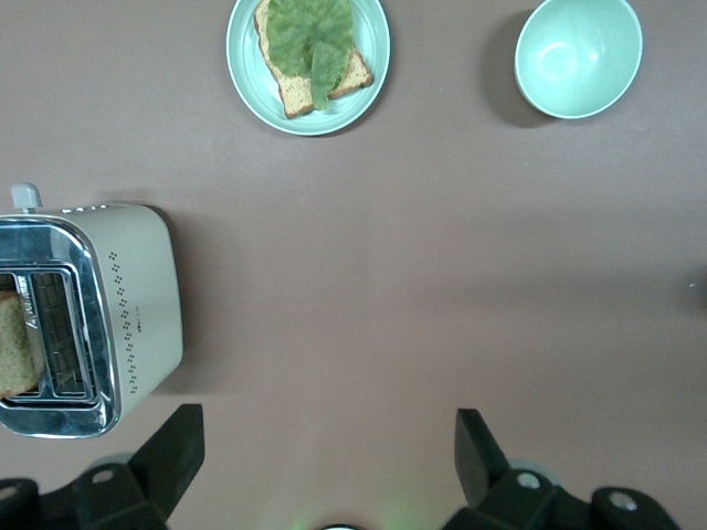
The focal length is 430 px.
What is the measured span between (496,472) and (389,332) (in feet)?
1.636

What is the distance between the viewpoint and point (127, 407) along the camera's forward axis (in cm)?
48.7

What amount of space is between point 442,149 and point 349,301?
24.0cm

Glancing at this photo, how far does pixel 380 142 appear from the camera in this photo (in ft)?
1.815

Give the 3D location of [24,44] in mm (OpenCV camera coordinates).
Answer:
(-430, -291, 551)

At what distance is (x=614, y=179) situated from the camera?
0.546 meters

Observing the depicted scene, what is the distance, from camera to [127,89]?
55.7cm

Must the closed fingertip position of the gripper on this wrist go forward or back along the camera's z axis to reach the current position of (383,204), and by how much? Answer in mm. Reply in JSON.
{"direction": "forward", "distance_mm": 406}

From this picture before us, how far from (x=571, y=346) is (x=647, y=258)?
15.3cm

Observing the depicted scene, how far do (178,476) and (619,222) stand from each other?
23.51 inches

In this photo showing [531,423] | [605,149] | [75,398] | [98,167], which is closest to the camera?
[75,398]

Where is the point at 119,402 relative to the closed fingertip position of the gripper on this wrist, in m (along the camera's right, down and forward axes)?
(-0.253, 0.085, 0.308)

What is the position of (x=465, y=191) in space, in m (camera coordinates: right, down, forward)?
(0.142, -0.103, 0.561)

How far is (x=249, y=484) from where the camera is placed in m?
0.683

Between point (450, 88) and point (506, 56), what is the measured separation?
0.250ft

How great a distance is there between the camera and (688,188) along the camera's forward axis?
0.542 meters

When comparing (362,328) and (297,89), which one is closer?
(297,89)

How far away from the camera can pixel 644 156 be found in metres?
0.537

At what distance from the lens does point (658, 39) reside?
507 mm

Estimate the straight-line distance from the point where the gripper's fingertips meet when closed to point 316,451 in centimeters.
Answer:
54.6

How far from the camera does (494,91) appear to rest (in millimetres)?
531

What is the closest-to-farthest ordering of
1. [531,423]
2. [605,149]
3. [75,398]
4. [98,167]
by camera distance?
[75,398] < [605,149] < [98,167] < [531,423]

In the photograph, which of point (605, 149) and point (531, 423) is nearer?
point (605, 149)

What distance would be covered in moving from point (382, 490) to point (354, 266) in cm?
36.4

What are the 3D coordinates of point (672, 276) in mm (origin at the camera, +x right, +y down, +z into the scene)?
(422, 9, 568)

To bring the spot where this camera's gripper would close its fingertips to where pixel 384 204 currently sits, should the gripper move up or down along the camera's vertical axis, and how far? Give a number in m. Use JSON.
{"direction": "up", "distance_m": 0.149}

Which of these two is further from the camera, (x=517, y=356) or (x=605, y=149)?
(x=517, y=356)
